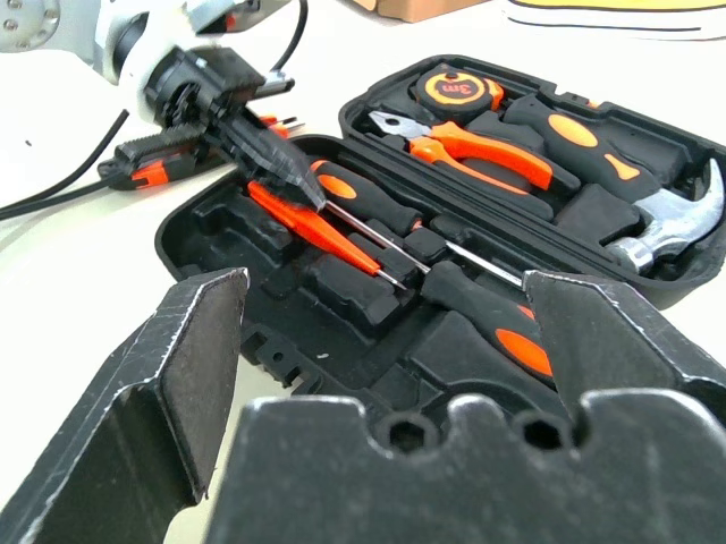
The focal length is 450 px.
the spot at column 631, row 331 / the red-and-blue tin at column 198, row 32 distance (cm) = can't see any red-and-blue tin
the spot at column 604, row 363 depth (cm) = 7.2
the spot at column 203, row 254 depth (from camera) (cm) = 26.1
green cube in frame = false
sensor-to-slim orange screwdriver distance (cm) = 25.1
